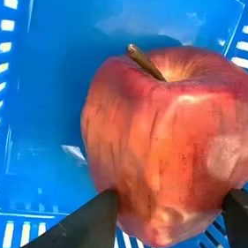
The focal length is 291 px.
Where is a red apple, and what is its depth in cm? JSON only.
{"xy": [173, 143], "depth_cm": 8.8}
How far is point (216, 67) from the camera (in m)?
0.106
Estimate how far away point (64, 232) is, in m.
0.070
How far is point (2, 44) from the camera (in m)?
0.121
